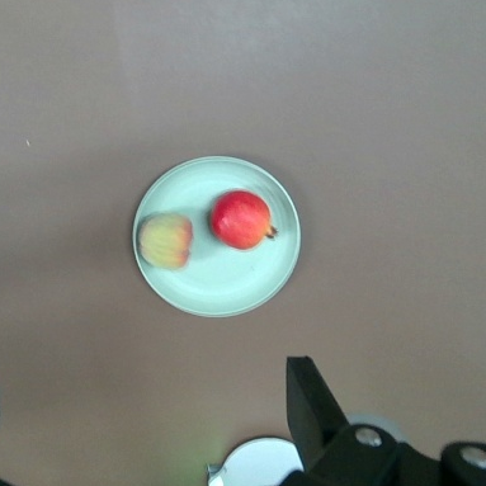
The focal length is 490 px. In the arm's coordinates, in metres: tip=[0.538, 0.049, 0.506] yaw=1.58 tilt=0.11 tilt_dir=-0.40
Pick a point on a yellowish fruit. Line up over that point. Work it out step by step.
Yellowish fruit: pixel (166, 232)
Where the gripper would land: (178, 149)
Gap right in the picture ≈ -0.015 m
Gap up in the picture ≈ -0.093 m
Picture right, in the arm's axes = (cos(yaw), sin(yaw)) = (cos(1.58), sin(1.58)) = (-0.009, 1.000)
Picture up, in the arm's axes = (-sin(yaw), cos(yaw)) = (-1.000, -0.009)
Move = gap right × picture right + gap up × picture up = -0.015 × (-0.009, 1.000) + (-0.093) × (-1.000, -0.009) = (0.093, -0.014) m
Goal = tip + move = (0.538, 0.049) + (0.093, -0.014) = (0.631, 0.035) m
Distance to move = √(0.093² + (-0.014)²) = 0.094 m
Lined up to begin with (within 0.02 m)? 0.094 ≥ 0.02, so no
